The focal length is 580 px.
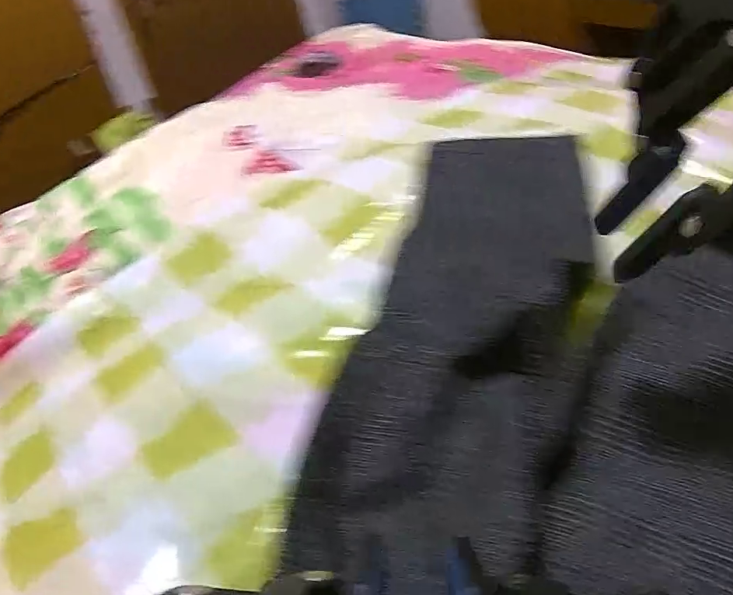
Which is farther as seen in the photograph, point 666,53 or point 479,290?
point 479,290

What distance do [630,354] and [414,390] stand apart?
11.3 cm

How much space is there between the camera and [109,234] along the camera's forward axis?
0.688 metres

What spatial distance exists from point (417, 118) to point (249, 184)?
0.208 metres

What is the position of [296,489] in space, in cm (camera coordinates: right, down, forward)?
(-3.3, 8.7, 25.5)

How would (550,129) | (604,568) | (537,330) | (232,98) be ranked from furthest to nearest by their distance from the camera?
1. (232,98)
2. (550,129)
3. (537,330)
4. (604,568)

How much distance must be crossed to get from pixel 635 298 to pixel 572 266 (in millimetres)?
48

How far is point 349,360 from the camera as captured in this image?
32.5 centimetres

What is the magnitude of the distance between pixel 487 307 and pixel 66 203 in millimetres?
782

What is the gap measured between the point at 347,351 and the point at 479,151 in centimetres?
26.4

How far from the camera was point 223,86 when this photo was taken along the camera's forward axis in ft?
8.490

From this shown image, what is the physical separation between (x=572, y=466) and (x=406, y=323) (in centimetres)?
13.4

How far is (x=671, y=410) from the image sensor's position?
0.237 meters

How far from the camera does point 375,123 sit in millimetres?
682

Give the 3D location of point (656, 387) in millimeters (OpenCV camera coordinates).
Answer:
(139, 39, 251)

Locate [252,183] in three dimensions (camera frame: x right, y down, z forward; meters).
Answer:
(-0.123, -0.126, 0.612)

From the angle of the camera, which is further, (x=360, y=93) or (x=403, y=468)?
(x=360, y=93)

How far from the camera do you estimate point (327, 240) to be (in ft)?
1.531

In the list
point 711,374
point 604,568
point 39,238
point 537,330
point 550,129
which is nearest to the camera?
point 604,568

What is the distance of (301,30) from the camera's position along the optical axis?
2.721 metres

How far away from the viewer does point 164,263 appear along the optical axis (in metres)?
0.529

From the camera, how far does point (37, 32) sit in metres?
1.661

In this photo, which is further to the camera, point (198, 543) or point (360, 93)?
point (360, 93)
